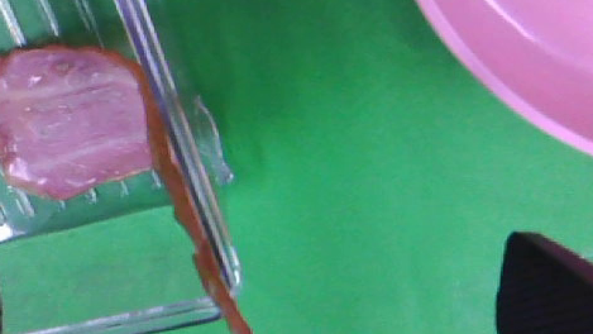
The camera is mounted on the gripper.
How far forward until the jaws are level with the plate at (560, 49)?
The plate at (560, 49) is 2.4 in ahead.
left or right for the plate at (560, 49)
Confirmed: right.
